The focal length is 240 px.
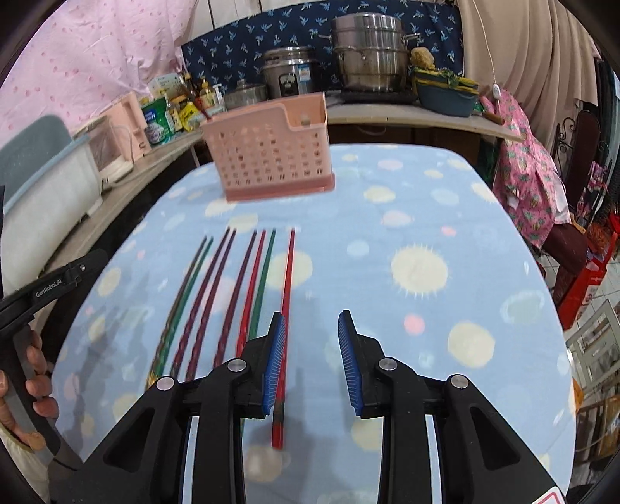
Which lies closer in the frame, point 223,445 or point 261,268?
point 223,445

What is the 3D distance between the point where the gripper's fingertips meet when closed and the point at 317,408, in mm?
79

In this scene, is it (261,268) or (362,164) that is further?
(362,164)

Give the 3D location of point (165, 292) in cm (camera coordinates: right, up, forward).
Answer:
(-18.4, -4.0, 26.0)

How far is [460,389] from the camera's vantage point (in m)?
0.059

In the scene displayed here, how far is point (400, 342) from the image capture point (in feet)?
0.595

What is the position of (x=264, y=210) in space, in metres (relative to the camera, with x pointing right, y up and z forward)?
(-0.069, 0.073, 0.343)

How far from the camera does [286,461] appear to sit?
0.128 metres

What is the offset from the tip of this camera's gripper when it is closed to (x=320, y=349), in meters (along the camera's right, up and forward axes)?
(0.006, -0.037, 0.061)

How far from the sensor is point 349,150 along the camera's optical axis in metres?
0.469

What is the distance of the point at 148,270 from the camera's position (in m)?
0.295

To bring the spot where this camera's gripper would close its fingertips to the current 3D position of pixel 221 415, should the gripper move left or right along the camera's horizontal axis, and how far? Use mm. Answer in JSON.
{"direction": "left", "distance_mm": 26}

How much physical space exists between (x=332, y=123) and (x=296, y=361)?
0.621m

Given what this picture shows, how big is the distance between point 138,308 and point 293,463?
0.844 ft

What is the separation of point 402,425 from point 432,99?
865 millimetres

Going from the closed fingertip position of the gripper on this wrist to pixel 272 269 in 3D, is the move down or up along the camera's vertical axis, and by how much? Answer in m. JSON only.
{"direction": "up", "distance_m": 0.026}

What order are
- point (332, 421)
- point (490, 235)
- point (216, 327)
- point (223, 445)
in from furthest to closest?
point (490, 235), point (216, 327), point (332, 421), point (223, 445)

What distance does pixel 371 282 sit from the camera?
0.229m

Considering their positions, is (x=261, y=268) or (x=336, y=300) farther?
(x=261, y=268)

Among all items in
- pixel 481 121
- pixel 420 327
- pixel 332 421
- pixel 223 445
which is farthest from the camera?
pixel 481 121

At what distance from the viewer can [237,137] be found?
0.981 feet

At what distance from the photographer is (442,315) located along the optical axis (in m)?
0.189

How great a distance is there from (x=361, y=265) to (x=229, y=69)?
1.317m

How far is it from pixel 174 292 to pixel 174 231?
0.141 m

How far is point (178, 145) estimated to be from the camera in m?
0.568

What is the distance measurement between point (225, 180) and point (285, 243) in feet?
0.569

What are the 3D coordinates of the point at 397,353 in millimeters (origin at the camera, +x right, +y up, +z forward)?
(69, -75, 175)
